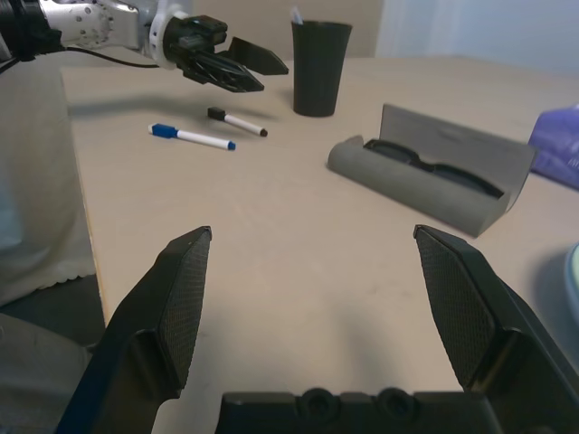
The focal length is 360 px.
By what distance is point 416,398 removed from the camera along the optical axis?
6.3 centimetres

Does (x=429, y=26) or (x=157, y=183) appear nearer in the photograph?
(x=157, y=183)

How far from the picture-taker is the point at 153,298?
0.087m

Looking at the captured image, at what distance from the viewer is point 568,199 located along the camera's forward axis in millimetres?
342

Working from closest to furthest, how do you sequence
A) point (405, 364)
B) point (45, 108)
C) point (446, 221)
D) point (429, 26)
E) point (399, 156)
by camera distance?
point (405, 364) → point (446, 221) → point (399, 156) → point (45, 108) → point (429, 26)

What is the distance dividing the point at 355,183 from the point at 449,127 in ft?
0.340

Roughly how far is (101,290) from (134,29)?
30.7cm

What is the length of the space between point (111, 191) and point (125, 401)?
0.278 m

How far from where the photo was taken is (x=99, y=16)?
379 mm

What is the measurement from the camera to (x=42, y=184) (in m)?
1.149

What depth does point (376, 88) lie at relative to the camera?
2.286ft

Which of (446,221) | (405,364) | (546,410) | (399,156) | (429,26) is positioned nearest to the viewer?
(546,410)

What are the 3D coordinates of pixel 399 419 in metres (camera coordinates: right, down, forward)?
(0.020, 0.034, 0.060)

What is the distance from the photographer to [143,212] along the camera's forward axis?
291 millimetres

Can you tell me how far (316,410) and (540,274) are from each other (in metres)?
0.257

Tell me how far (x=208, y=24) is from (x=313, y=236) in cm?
25.9

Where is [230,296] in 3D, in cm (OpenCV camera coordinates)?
(-3.3, 4.9, 22.2)

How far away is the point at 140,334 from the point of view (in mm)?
77

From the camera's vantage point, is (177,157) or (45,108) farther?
(45,108)

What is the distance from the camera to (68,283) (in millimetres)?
1316

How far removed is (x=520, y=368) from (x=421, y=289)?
0.534 ft

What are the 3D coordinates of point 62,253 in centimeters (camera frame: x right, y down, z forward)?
(-80.3, 13.4, 129.0)

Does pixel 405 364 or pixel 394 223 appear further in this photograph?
pixel 394 223
